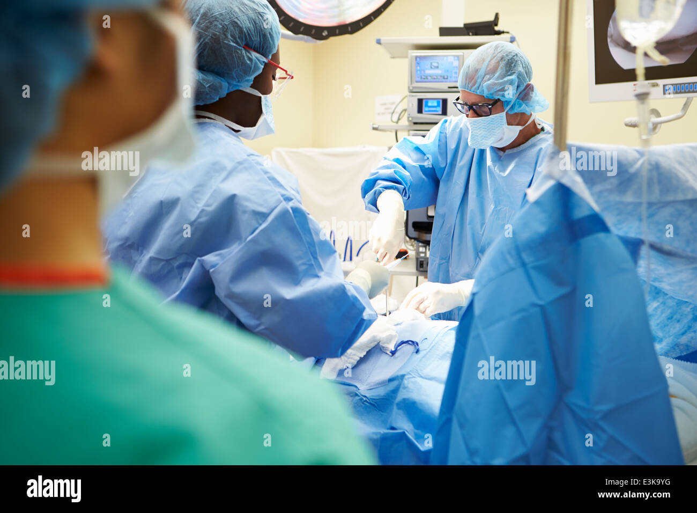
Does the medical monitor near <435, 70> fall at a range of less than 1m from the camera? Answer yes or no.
No.
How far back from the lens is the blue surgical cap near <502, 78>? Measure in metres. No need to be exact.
1.57
